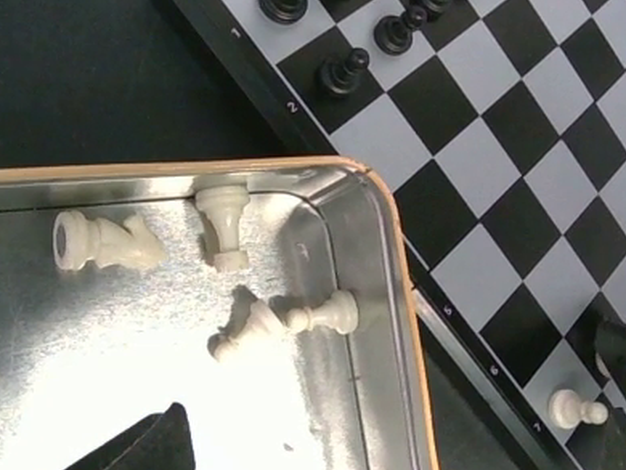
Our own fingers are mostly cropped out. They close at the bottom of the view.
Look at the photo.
<question>Operator check: the white pawn at <337, 315> left or right of TCP?</question>
<answer>left</answer>
<question>Operator check: the small black-and-white chequered board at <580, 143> left or right of TCP?</question>
<answer>right</answer>
<question>After going 10 inches forward, am I still short of the white pawn at <337, 315>?</question>
<answer>no</answer>
<question>How far in front of the end effector tip, along its axis, is the small black-and-white chequered board, in inches?</question>
<answer>roughly 8.2 inches</answer>
